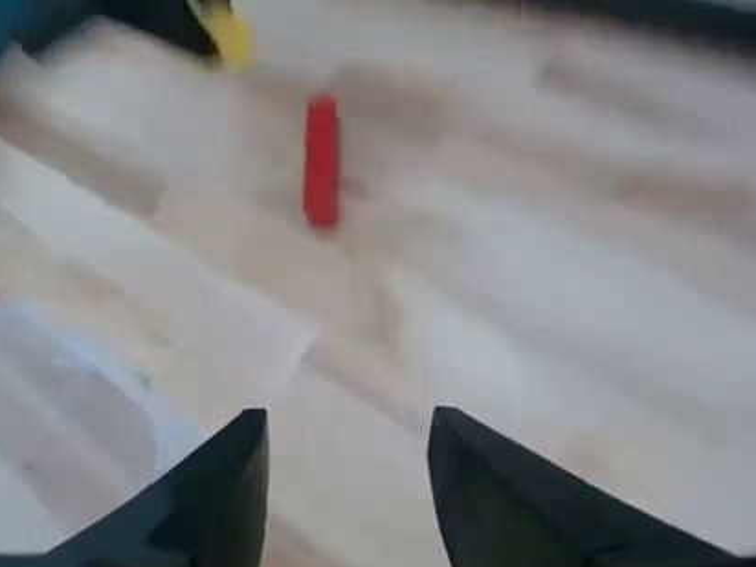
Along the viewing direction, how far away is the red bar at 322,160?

34.6 cm

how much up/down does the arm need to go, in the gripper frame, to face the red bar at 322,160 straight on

up by 2.9 cm

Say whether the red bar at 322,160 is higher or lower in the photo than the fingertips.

higher

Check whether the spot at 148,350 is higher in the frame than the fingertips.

yes

